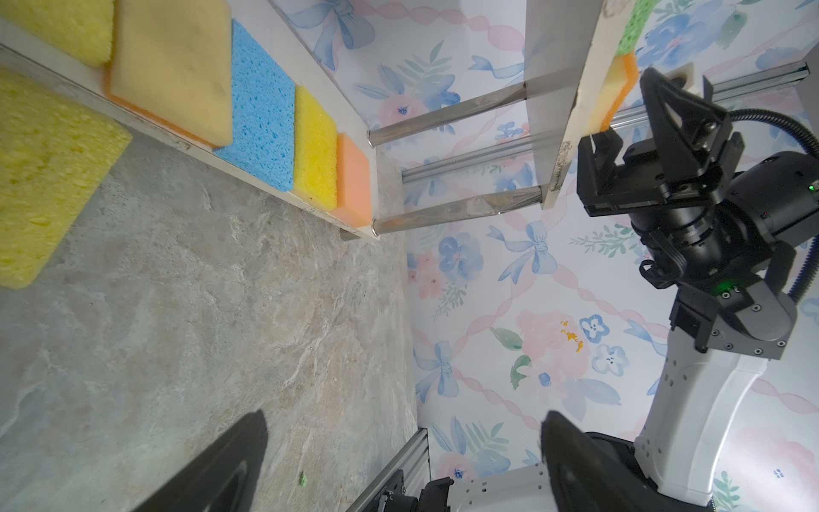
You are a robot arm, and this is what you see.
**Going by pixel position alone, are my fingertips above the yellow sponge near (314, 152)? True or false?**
False

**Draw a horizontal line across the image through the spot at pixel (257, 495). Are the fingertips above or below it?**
Above

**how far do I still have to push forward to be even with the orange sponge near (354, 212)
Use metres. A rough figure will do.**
0.31

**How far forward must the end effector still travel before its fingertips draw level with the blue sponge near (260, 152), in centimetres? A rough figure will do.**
21

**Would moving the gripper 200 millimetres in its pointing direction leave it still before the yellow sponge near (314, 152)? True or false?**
True

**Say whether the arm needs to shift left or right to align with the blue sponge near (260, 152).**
left

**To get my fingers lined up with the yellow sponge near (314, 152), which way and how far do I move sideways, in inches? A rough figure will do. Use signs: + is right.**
-4

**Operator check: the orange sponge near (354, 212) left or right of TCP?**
left

